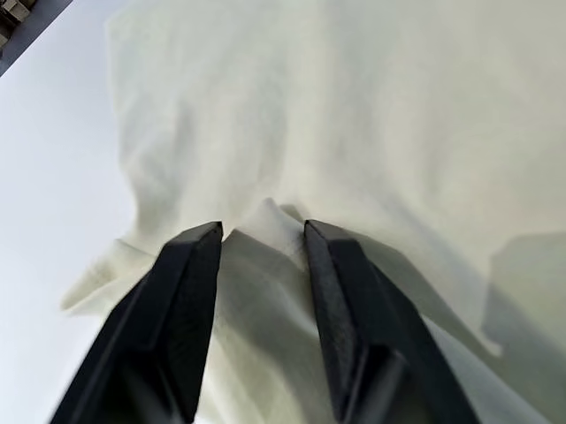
How do the spot at 260,218 and the spot at 109,325 compare, which is closer to the camera? The nearer one is the spot at 109,325.
From where the camera stands, is the spot at 441,304 or the spot at 233,161 closer? The spot at 441,304 is closer.
From where this photo was taken, how far away is the spot at 483,289? I'd say 80 mm.
how far between the spot at 378,189 and the spot at 483,289 It's about 45 mm.
Calculate the distance from the spot at 441,304 to the spot at 260,218. That's roughly 67 mm.
Could you work out the distance between the spot at 233,161 and the spot at 109,325? About 87 mm, straight-line.
